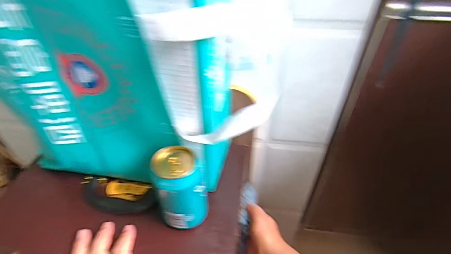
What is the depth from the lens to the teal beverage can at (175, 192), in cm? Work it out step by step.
Opposite edges: (167, 146), (192, 228)
Real size parallel to the image plane ≈ 11.6 cm
Size in pixels = √((192 − 167)² + (228 − 146)²) = 86 px
Focal length ≈ 270 px
Depth = focal length × real size / size in pixels = 270 × 11.6 / 86 = 36.4 cm
